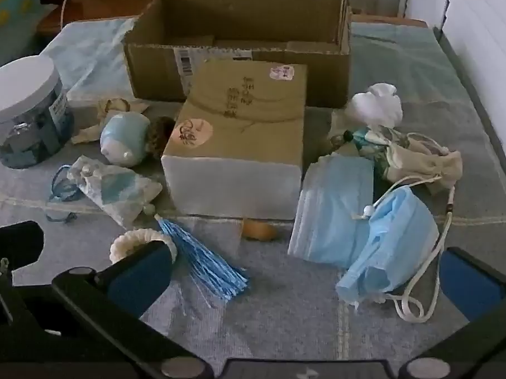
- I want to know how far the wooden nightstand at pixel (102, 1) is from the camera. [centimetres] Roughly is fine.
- ~76 cm
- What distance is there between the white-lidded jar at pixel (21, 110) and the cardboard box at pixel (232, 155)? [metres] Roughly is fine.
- ~0.21 m
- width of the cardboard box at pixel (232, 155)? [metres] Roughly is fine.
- ~0.09 m
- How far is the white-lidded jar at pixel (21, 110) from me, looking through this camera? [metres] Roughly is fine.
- ~0.30 m
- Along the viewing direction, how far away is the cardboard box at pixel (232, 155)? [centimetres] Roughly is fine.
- ~27 cm
